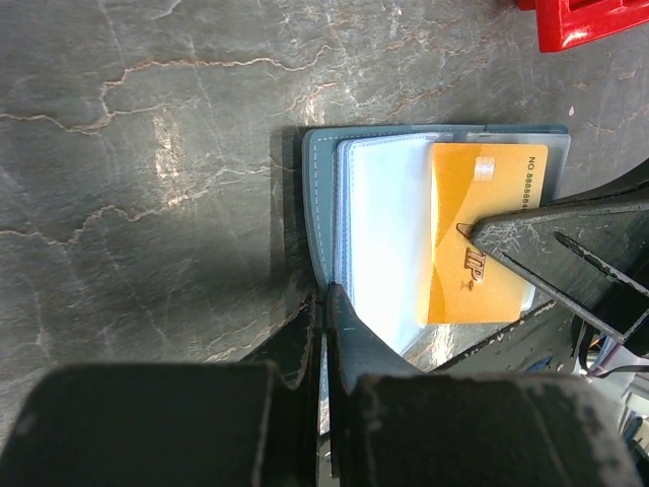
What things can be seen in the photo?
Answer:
There is a blue-grey card holder with clear sleeves, an orange card, part of a red object, dark gripper jaws, and some clutter at the right edge.
Between the tan-orange card at 456,193 and the spot at 286,137, what's the distance? Use centimeters. Answer in JSON.
Answer:
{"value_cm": 8.3}
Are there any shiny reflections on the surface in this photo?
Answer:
Yes, there are a few bright patches where light reflects off the surface.
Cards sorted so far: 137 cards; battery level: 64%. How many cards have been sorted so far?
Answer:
So far, 137 cards have been sorted.
Compute the depth of the tan-orange card at 456,193 in camera coordinates. Use centimeters. Answer in JSON.
Answer:
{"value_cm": 17.3}
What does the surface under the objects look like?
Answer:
It is a dark grey, marble-like surface with pale and brownish veins.
